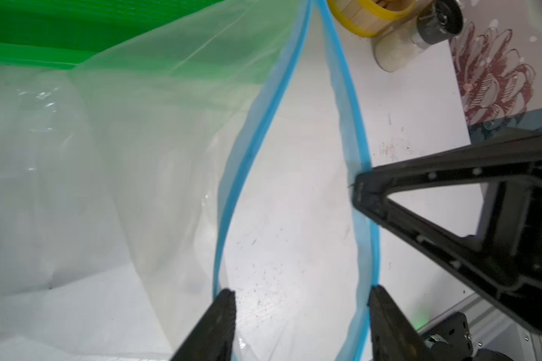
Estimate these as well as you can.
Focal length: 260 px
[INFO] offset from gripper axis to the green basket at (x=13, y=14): Left: 29.5 centimetres, up: 8.6 centimetres.
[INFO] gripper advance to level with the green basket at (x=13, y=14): 23.7 centimetres.
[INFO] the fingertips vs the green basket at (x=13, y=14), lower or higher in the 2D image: Lower.
